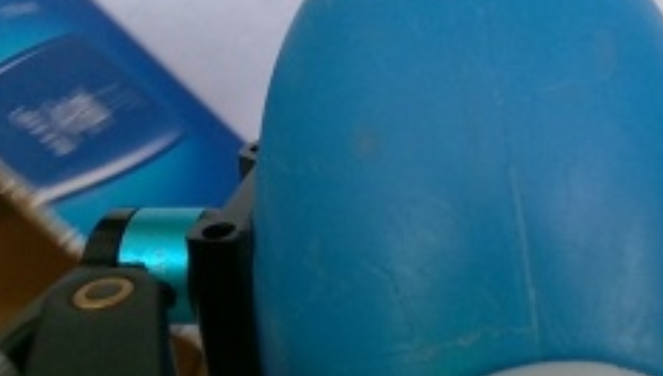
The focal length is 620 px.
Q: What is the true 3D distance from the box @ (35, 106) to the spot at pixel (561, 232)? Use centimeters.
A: Going straight from the box @ (35, 106) to the spot at pixel (561, 232) covers 21.6cm.
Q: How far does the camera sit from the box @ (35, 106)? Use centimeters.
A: From the lens, the box @ (35, 106) is about 23.6cm away.
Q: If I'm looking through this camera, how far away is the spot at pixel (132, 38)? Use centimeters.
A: The camera is separated from the spot at pixel (132, 38) by 34.2cm.
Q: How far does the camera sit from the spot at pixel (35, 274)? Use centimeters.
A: In camera coordinates, the spot at pixel (35, 274) has a depth of 31.7cm.
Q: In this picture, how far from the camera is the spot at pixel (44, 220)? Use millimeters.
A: Relative to the camera, the spot at pixel (44, 220) sits at a depth of 203mm.
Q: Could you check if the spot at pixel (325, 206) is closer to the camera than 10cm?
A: yes
